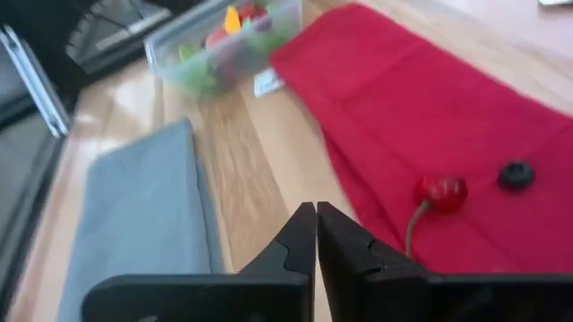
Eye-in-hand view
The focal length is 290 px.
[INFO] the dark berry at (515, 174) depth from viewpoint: 15.1cm
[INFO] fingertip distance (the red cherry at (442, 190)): 8.0cm
